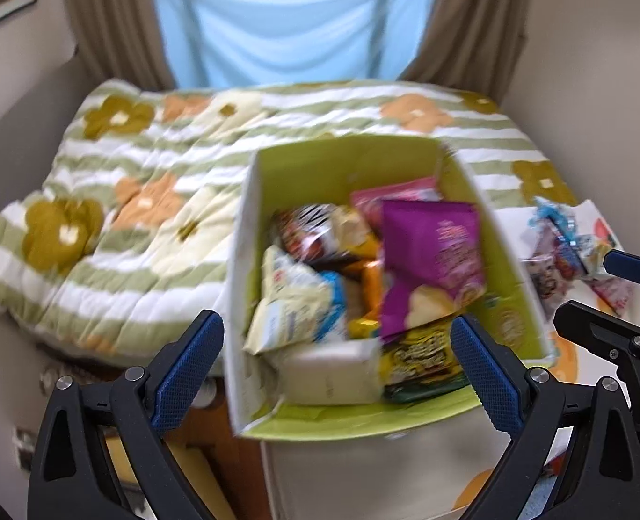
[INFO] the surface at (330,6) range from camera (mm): 931
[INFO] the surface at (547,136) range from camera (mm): 868
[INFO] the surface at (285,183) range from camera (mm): 342
